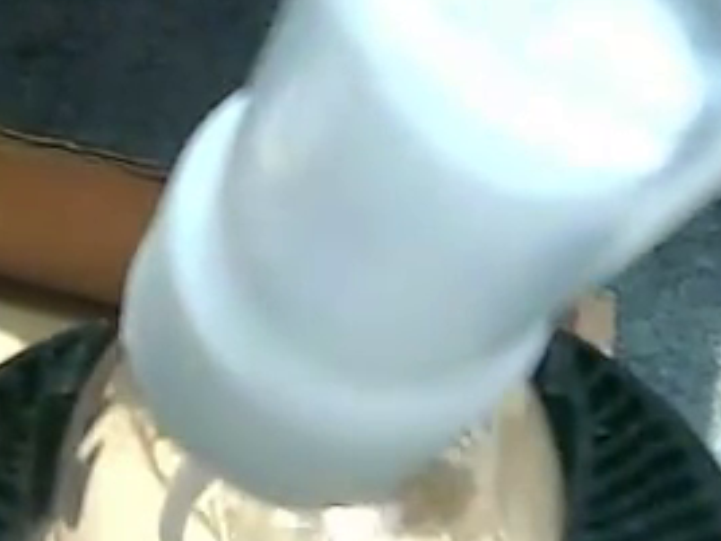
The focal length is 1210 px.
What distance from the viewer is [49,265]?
22.8cm

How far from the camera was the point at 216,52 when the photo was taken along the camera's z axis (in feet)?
0.906

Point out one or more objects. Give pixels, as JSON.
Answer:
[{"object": "capped bottle", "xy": [437, 154]}]

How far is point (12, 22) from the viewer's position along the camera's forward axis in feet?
0.914

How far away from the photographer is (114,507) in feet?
0.359

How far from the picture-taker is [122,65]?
27.2 centimetres

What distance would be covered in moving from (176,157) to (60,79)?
0.119 feet

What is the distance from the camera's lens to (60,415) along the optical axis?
109mm

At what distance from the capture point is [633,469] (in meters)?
0.105

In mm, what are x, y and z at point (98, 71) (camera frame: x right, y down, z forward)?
(-60, -45, 271)

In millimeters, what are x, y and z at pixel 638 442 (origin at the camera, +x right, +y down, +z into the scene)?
(23, 14, 108)

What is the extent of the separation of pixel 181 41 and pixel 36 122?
0.040 meters

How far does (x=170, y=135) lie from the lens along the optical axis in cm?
26.1
